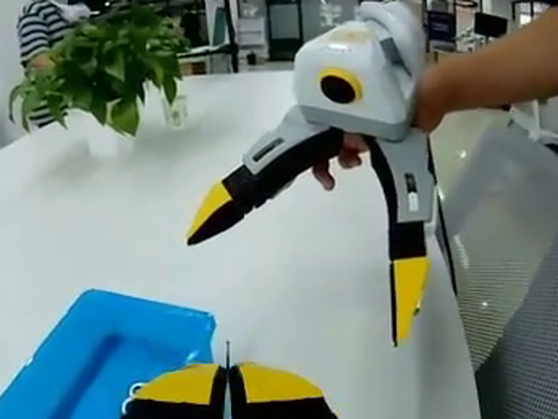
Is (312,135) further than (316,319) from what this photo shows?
No

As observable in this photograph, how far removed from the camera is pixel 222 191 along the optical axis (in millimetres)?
246

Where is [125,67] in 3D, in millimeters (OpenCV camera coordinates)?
(-282, -273, 559)

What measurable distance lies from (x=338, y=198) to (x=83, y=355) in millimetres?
393

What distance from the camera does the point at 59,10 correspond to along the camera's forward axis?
1060 mm

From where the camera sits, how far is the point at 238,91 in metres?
1.278

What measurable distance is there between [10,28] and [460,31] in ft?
21.121

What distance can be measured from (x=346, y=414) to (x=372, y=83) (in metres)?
0.224

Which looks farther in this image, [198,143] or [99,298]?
[198,143]

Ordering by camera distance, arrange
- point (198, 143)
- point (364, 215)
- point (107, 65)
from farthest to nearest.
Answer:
point (198, 143), point (107, 65), point (364, 215)

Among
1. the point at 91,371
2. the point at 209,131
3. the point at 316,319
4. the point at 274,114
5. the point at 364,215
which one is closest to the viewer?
the point at 91,371

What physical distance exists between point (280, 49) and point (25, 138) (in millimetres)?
5586

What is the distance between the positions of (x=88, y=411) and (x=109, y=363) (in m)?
0.051

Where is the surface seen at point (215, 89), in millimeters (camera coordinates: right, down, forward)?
(-250, -496, 1332)

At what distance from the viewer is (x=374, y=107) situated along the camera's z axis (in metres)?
0.194

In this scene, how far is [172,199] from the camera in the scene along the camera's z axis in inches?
19.98

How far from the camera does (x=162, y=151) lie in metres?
0.701

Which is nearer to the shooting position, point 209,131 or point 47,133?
point 209,131

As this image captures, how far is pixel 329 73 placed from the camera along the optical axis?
18.5 centimetres

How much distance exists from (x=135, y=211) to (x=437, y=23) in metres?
6.376

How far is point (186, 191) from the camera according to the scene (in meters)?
0.528

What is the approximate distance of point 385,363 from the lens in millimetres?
257

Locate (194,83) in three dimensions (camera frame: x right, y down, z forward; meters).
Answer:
(-0.399, -0.625, 1.563)
